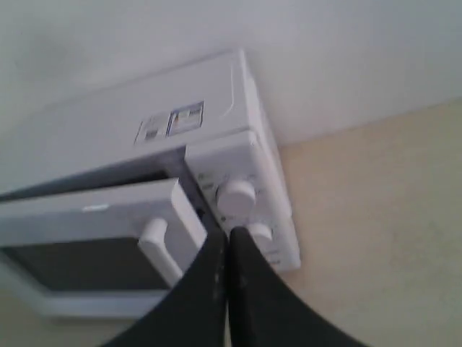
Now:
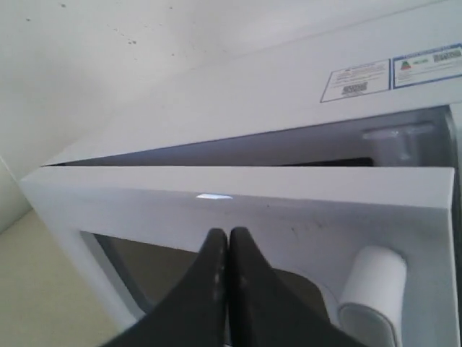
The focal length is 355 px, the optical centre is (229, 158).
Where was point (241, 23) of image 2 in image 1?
[80, 71]
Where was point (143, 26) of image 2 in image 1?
out of view
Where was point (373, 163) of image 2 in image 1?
[165, 174]
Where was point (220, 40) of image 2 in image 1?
[65, 84]
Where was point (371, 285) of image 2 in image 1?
[149, 232]
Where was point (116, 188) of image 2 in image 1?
[16, 219]
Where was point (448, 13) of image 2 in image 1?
[207, 71]
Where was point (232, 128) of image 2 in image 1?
[85, 166]
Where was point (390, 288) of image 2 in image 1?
[157, 231]
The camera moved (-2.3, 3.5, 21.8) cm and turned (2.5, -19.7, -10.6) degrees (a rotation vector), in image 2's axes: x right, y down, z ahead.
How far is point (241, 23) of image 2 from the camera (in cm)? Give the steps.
In image 1: (80, 71)
Lens distortion: small
With the camera's turn undone = (80, 71) rotated by (-2.5, 19.7, 10.6) degrees = (225, 80)
Disparity in y = 80 − 23 = 57 px
Pixels from centre = 80 − 158 = -78 px
Depth = (focal length × move down − pixels from centre × move ahead) / disparity = (355 × 3.5 − (-78) × 21.8) / 57 = (1242.5 − (-1700.4)) / 57 = 2942.9 / 57 = 51.6 cm
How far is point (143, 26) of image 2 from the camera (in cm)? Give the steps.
In image 1: out of view, so can't triangulate
Depth ≈ 58.7 cm
